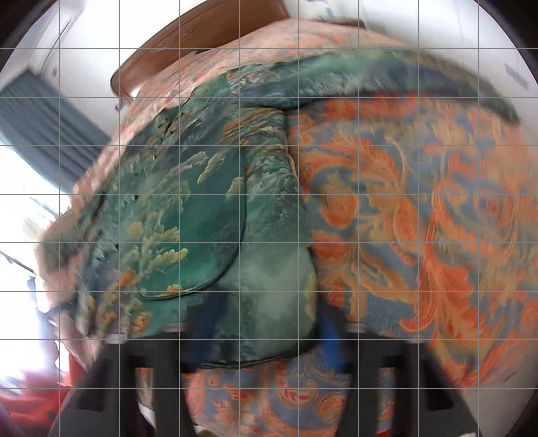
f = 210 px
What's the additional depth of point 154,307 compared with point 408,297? I'd say 0.053 m.
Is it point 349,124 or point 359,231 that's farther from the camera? point 349,124
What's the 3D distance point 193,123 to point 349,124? I'd say 0.268 m.
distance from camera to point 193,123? Estimated at 0.320 m.
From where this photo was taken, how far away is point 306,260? I'd say 0.103 m.
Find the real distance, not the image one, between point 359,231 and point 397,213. About 0.034 m apart.
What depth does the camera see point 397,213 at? It's roughly 0.131 m from the lens.
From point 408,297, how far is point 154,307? That's roughly 0.184 m.
